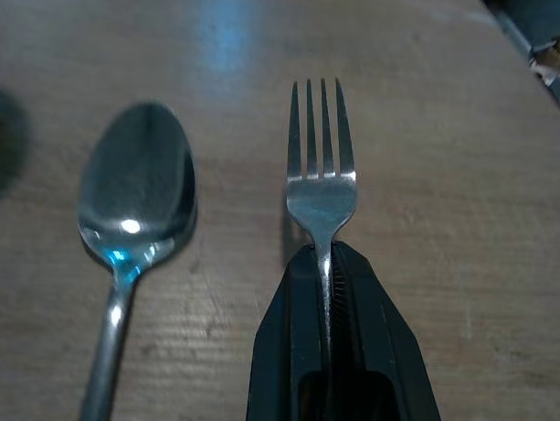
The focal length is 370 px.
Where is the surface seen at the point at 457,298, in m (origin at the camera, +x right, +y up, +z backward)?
(0.063, -0.031, -0.133)

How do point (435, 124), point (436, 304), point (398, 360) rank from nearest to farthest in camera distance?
1. point (398, 360)
2. point (436, 304)
3. point (435, 124)

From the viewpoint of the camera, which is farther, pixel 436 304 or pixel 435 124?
pixel 435 124

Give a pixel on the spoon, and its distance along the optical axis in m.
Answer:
[134,203], 0.124 m

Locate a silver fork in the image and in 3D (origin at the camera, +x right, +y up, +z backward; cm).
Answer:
[321, 200], at (1.3, 0.3, -11.6)

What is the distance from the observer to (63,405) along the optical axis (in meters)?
0.098

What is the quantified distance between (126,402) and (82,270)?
1.63 inches

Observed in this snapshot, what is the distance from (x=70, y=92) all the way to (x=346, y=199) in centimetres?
12.7

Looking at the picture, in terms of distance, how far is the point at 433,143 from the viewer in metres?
0.181

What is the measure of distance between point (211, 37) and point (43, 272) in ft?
0.478

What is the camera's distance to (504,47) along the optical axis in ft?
0.853

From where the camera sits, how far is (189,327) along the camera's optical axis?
0.105 meters

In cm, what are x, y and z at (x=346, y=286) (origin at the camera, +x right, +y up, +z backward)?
(1.4, -1.6, -7.9)

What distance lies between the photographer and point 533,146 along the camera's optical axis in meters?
0.192

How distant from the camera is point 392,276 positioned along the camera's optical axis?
0.443 ft

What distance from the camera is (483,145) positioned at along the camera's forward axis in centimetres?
18.7

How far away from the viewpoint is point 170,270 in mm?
122

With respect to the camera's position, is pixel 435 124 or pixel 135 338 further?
pixel 435 124

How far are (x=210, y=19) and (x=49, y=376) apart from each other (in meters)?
0.190
